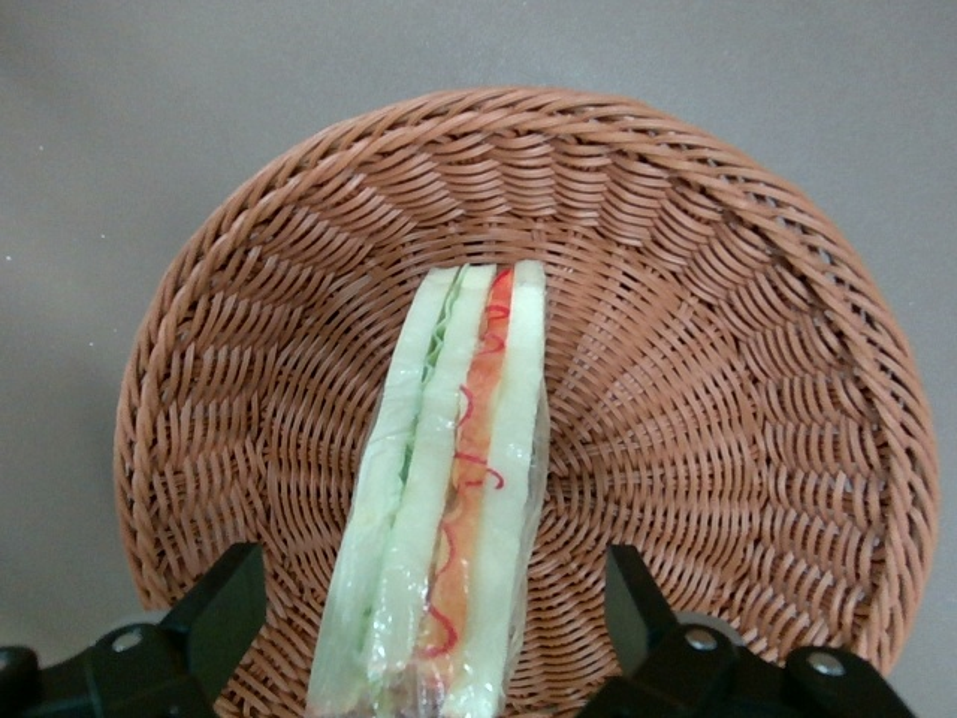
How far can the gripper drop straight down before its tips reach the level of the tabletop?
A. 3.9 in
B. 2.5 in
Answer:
A.
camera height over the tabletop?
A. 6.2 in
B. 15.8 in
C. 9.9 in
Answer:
C.
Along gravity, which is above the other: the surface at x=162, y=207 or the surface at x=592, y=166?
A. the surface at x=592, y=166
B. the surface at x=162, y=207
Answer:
A.
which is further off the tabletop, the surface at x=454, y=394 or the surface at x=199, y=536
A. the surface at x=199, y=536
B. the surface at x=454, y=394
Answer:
B.
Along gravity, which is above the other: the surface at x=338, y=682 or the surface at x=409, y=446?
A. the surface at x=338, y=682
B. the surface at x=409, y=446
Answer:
A.
